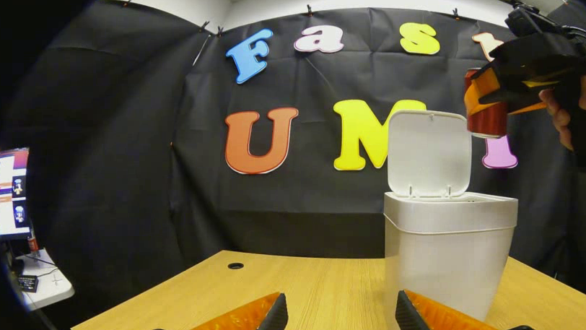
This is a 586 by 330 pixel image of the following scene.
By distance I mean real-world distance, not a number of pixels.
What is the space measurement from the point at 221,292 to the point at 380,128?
748 millimetres

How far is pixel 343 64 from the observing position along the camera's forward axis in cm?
81.2

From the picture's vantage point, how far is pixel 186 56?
87.2 centimetres

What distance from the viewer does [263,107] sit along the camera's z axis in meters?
0.85

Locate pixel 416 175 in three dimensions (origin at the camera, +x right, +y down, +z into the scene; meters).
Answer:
(0.229, 0.015, 0.387)

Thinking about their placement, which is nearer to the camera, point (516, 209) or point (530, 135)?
point (516, 209)

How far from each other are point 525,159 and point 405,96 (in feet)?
1.83

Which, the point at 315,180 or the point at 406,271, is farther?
the point at 315,180

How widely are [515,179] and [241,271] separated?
3.356 feet

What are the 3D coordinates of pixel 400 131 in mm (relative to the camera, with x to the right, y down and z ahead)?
(198, -78, 401)

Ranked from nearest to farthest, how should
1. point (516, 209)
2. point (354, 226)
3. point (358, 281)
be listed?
point (516, 209) < point (358, 281) < point (354, 226)

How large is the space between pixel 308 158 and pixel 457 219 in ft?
1.98

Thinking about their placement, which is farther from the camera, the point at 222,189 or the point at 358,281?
the point at 222,189

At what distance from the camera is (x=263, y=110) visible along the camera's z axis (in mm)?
852

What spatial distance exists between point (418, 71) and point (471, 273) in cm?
85.4

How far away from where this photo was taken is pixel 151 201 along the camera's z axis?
746 millimetres

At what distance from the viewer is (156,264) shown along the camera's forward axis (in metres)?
0.70

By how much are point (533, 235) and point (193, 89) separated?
1546mm

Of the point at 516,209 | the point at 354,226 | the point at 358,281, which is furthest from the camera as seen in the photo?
the point at 354,226

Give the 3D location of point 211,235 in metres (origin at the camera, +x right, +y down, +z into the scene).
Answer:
(-0.330, 0.288, 0.823)

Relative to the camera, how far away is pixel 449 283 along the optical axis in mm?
204

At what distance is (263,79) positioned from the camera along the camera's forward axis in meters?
0.88

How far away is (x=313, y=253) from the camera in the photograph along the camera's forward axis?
0.72 m
